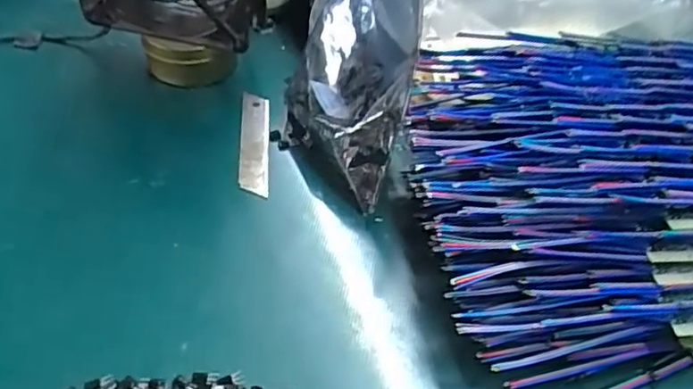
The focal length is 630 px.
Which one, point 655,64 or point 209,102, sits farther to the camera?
point 209,102

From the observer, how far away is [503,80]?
345 mm

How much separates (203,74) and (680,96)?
0.30 meters

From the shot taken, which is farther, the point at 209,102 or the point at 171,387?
the point at 209,102

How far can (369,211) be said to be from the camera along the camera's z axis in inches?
14.25

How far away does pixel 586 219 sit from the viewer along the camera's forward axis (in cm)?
29.2

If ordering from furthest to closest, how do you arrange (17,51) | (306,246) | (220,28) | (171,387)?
(17,51) > (220,28) > (306,246) > (171,387)

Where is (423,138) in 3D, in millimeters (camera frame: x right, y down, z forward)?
(41, -29, 335)

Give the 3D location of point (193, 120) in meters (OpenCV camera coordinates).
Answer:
(-0.105, -0.050, 0.434)

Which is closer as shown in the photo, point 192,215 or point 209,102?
point 192,215

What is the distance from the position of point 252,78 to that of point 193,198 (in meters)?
0.11

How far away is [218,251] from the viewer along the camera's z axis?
0.35m

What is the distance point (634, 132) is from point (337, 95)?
0.542 ft

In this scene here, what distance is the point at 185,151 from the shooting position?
16.17 inches

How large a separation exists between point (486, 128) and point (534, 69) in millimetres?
50

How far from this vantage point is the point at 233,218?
14.34 inches

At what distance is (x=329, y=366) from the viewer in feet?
0.98

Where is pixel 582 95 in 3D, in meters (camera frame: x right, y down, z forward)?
(0.128, -0.054, 0.345)

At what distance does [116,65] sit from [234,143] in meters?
0.12

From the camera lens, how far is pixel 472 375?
29.7 cm

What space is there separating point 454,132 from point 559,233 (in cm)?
7.8

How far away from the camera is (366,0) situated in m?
0.41

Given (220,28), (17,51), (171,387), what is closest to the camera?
(171,387)
